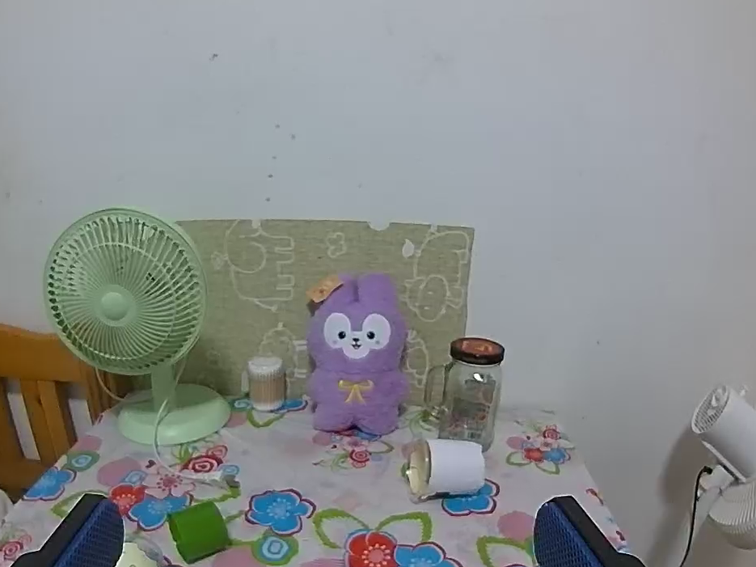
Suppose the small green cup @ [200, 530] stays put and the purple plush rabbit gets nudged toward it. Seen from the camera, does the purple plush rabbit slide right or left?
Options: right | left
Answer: left
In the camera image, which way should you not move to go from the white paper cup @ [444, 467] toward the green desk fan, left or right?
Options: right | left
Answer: right
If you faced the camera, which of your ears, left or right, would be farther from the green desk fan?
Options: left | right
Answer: left
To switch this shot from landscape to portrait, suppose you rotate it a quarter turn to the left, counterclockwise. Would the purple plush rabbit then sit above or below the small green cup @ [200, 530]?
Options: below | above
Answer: above
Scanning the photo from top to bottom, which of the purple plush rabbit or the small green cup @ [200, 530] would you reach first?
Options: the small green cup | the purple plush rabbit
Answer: the purple plush rabbit
